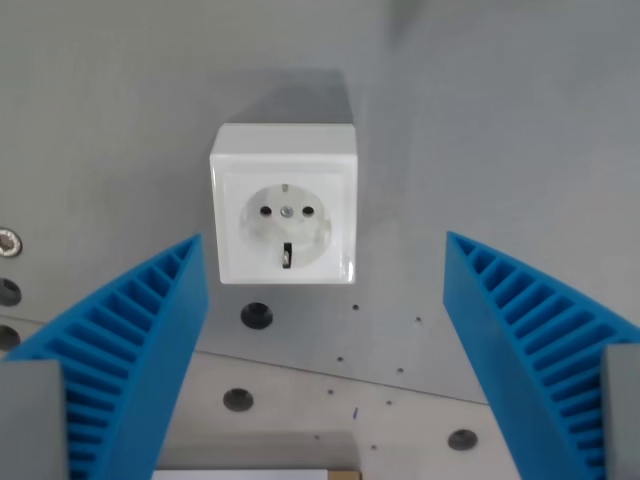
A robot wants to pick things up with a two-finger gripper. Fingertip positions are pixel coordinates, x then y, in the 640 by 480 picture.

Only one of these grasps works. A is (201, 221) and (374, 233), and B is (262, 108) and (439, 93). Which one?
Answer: A

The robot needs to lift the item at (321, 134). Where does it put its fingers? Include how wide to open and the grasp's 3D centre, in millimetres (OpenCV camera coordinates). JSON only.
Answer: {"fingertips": [[199, 197], [376, 198]], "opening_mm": 83, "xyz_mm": [-17, -22, 283]}

